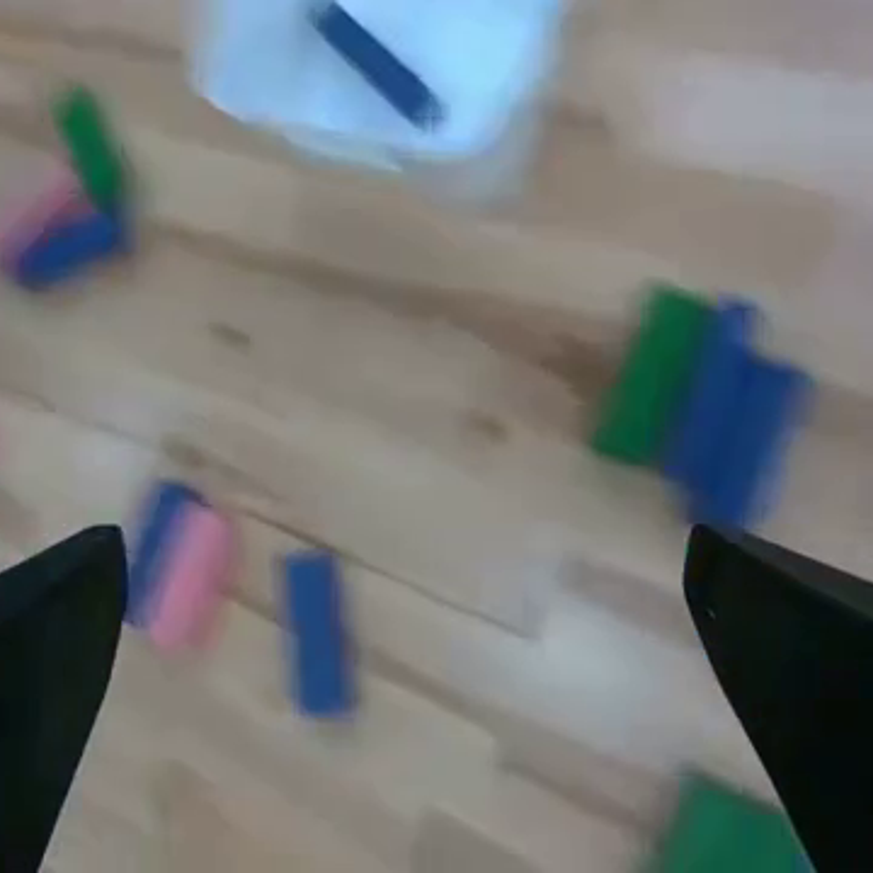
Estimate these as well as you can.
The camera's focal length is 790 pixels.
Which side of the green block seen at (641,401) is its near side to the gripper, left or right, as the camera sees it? left
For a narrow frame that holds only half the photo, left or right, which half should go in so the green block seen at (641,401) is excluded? left
